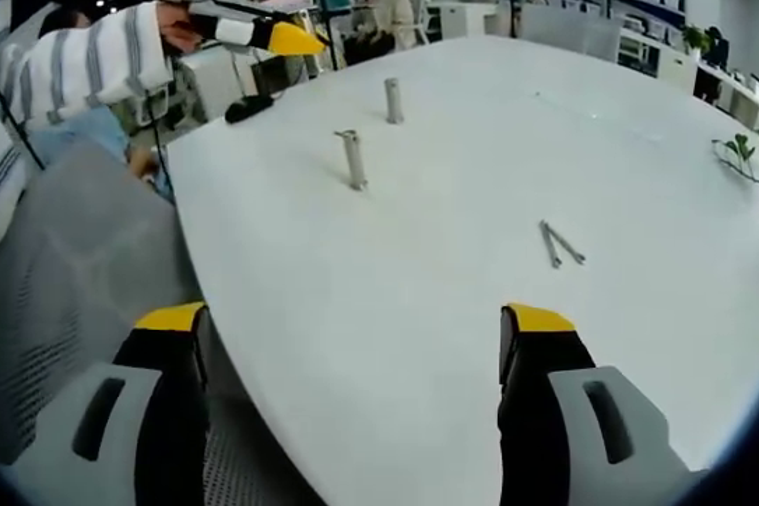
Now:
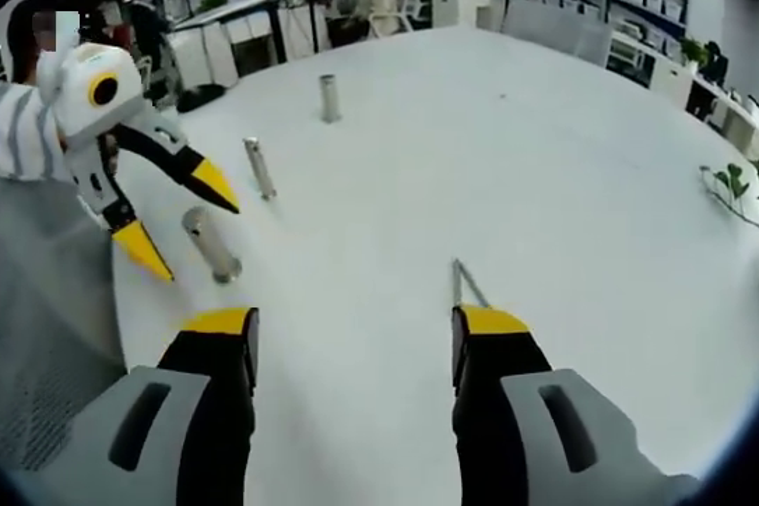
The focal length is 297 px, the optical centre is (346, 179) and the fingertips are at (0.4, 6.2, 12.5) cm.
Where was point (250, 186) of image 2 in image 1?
[337, 179]
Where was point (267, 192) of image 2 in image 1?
[358, 182]
